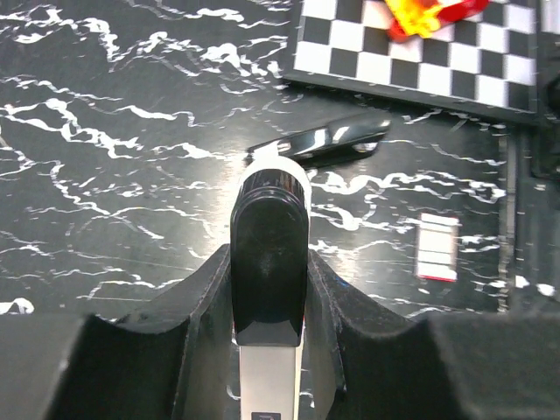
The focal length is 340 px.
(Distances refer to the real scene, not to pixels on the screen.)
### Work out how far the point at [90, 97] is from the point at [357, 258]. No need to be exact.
Approximately 345 mm

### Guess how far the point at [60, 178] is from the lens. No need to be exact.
Approximately 360 mm

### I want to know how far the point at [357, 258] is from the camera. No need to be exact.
Approximately 370 mm

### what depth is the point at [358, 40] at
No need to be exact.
Approximately 395 mm

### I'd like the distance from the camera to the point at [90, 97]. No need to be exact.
Approximately 380 mm

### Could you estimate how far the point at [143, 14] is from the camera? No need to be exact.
Approximately 403 mm

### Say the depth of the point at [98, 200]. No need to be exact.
Approximately 359 mm

